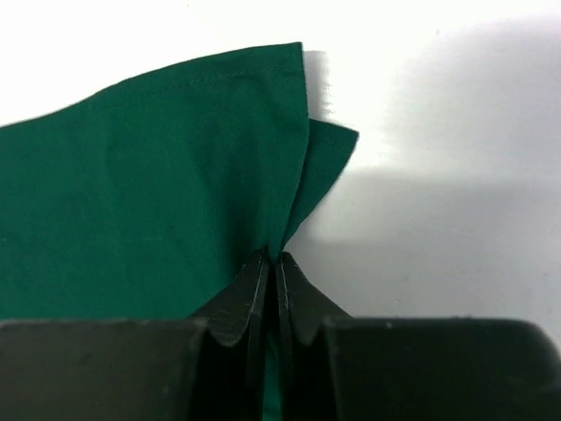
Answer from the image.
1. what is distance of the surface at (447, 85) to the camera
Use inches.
5.0 inches
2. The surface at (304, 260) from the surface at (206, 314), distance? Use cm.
7.3 centimetres
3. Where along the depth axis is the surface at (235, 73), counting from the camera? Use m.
0.141 metres
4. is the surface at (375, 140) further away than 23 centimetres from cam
Nope
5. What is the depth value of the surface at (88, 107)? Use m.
0.163 metres
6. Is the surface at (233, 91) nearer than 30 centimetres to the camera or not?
Yep
